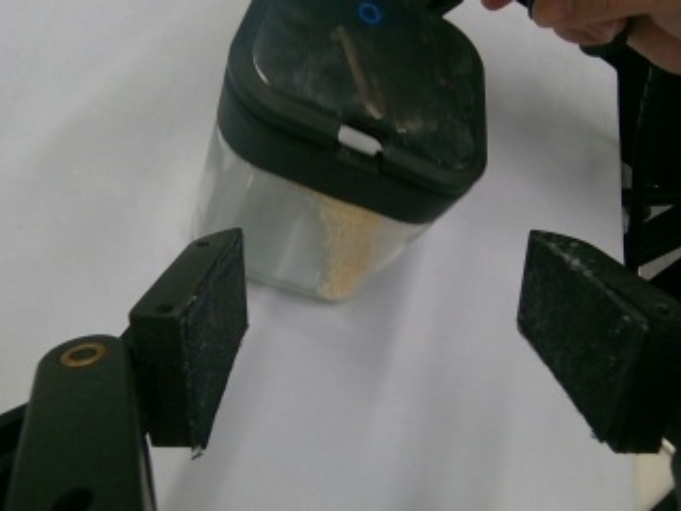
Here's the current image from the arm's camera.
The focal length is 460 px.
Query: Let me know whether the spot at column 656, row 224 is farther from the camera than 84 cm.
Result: yes
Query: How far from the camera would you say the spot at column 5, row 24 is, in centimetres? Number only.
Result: 18.8
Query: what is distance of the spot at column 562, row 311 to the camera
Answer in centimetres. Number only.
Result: 9.1
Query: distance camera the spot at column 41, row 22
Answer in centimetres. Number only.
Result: 19.5
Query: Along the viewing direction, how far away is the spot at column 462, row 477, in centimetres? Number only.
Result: 17.9
